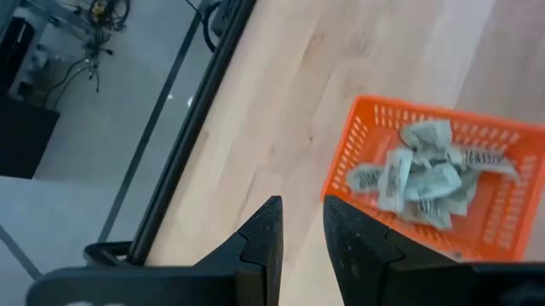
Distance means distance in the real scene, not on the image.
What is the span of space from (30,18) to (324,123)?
2706mm

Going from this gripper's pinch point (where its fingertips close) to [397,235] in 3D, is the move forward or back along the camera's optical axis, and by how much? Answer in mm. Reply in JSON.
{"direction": "back", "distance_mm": 39}

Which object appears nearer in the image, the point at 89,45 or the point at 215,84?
the point at 215,84

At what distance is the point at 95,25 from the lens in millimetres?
2163

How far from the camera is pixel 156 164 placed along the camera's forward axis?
1.607m

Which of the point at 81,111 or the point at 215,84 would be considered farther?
the point at 81,111

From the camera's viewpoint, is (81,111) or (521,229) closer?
(521,229)

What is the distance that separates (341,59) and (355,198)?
0.174 meters

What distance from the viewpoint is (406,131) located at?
27.0cm

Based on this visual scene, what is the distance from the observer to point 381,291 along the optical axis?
0.060 m

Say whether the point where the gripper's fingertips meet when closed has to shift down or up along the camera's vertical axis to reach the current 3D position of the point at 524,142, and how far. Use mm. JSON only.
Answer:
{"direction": "up", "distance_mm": 30}

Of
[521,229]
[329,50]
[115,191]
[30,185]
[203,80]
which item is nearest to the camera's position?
[521,229]

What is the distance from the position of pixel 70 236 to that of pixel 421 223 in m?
2.188

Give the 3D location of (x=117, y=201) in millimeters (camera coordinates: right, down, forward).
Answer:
(-967, 283, 1679)

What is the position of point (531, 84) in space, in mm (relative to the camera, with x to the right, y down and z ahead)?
(241, -67, 256)

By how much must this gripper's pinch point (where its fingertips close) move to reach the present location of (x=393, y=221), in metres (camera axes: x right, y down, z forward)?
(0.097, 0.040, 0.137)

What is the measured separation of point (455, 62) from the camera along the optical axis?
0.944 feet

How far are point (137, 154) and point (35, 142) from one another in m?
1.053

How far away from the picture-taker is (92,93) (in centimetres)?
203.3

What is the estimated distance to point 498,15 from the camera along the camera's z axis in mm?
281

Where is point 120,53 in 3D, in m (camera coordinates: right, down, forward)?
(-1.128, -0.747, 2.000)

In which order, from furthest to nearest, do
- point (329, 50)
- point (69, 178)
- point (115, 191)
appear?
point (69, 178), point (115, 191), point (329, 50)

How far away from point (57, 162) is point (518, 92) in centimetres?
256.1

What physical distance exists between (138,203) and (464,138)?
66.41 inches

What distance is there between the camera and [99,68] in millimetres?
2071

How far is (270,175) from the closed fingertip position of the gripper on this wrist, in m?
0.239

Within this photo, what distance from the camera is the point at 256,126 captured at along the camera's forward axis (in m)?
0.372
